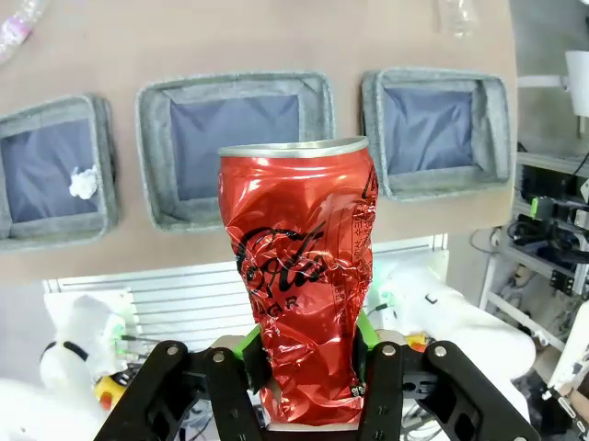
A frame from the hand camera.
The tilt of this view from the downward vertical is 20°.
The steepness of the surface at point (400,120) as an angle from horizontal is 2°.
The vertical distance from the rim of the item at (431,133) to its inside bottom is 3in.
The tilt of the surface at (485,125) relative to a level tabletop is 85°.
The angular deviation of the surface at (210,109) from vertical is 87°.
